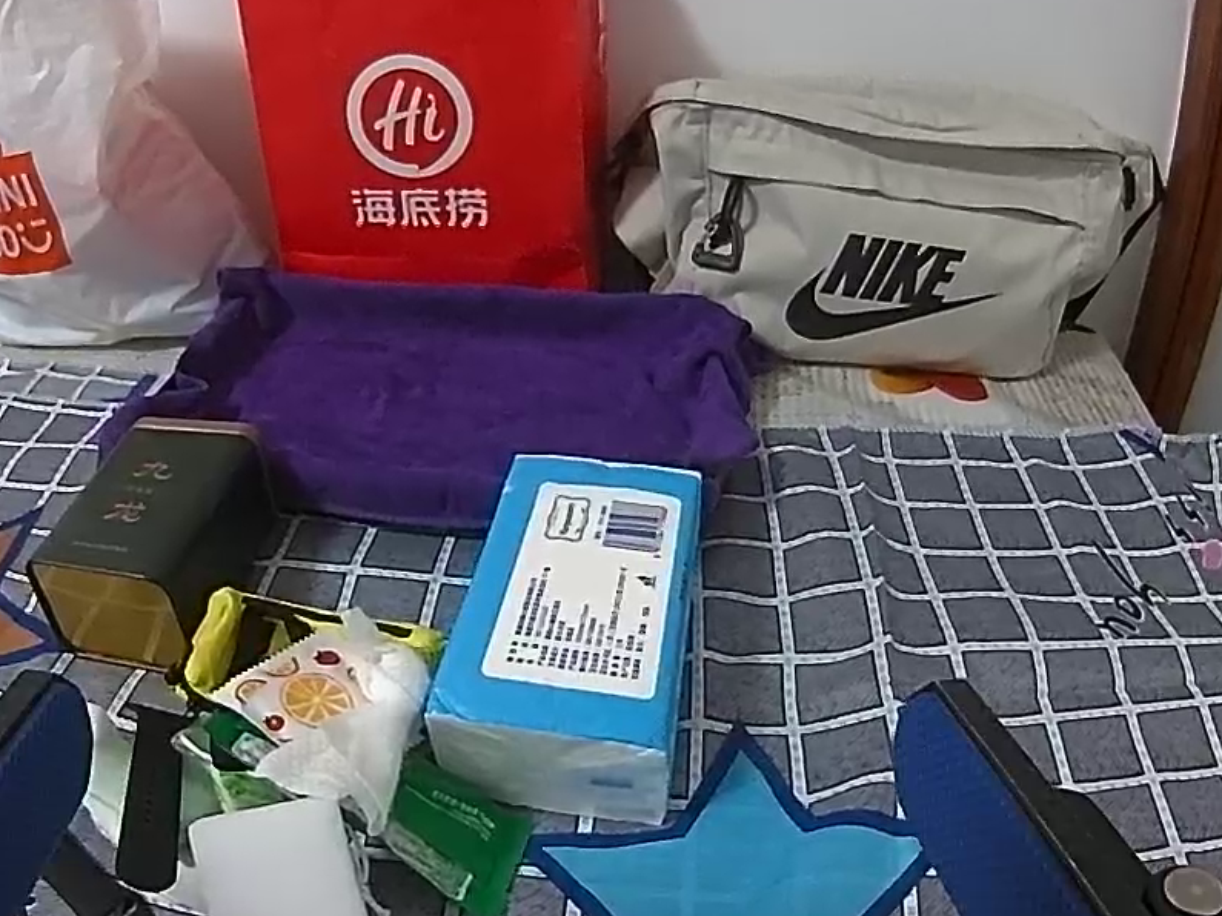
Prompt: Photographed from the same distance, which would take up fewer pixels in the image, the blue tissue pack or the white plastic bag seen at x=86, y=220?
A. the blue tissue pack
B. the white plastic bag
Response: A

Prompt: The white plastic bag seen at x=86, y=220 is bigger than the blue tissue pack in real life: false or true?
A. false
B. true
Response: B

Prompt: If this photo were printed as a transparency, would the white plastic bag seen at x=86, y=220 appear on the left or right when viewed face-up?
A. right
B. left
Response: B

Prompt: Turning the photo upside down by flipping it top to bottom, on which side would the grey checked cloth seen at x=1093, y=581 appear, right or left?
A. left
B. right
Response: B

